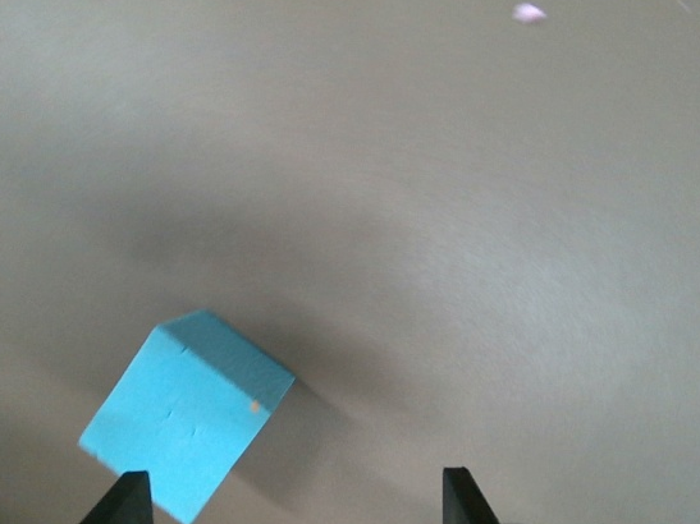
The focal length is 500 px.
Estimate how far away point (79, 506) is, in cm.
26.7
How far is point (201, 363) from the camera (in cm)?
19.5
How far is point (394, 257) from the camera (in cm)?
23.8
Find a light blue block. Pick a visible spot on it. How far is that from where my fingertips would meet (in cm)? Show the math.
Where the fingertips would meet: pixel (298, 474), depth ≈ 16.4 cm
Light blue block: pixel (197, 391), depth ≈ 19.6 cm
Ahead = object depth - fingertip depth = 19.6 - 16.4 = 3.2 cm
Right of the fingertips ≈ -4.2 cm
Down from the fingertips ≈ -2.1 cm
Total distance = √(ahead² + right² + down²) = √(3.2² + (-4.2)² + (-2.1)²) = 5.7 cm
